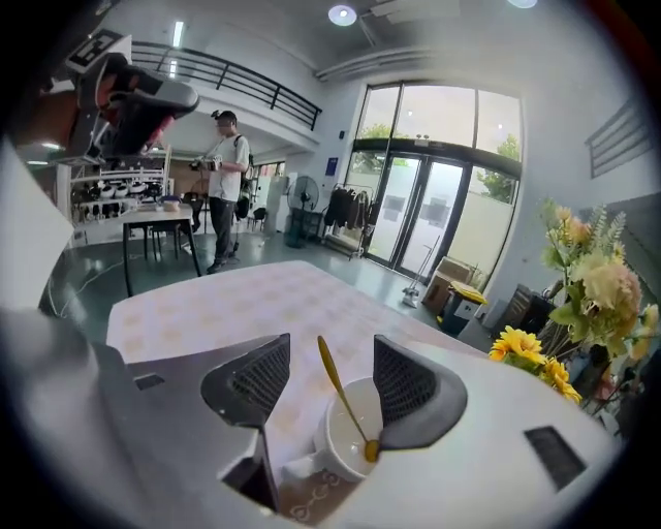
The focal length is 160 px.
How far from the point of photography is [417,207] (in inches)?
102.75

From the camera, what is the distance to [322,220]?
12.109 feet

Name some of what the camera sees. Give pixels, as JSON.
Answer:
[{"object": "cup", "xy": [328, 447]}]

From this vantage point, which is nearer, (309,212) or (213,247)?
(213,247)

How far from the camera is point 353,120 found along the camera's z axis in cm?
282.9

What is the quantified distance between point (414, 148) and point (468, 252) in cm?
214.9

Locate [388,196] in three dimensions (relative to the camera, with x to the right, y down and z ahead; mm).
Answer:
(1194, -1316, 2934)

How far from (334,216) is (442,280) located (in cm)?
235.1

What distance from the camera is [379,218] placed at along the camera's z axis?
313.4 centimetres

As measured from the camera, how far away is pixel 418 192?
100.39 inches

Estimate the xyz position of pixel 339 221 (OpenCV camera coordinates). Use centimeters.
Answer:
(19.0, -83.1, 319.1)

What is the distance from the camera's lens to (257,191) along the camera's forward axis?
5693mm

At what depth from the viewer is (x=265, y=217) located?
14.185ft

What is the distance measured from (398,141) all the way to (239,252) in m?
3.65

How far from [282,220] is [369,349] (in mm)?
4192

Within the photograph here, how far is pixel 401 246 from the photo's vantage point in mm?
2911

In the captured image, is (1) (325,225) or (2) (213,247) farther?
(1) (325,225)
